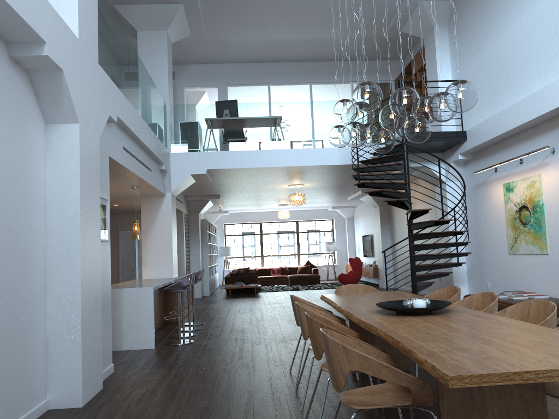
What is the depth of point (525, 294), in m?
7.278
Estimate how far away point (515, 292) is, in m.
7.595
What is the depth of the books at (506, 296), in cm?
723.7
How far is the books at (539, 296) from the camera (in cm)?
696.9
